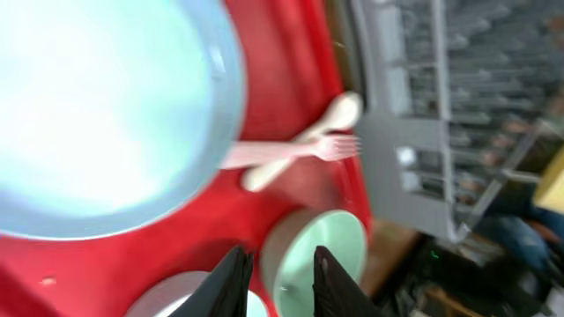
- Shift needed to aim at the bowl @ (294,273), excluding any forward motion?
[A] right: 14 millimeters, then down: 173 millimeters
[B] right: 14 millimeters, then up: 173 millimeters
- [A] right: 14 millimeters, then down: 173 millimeters
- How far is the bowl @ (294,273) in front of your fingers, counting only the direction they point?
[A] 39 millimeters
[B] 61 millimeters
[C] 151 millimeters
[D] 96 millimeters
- [C] 151 millimeters
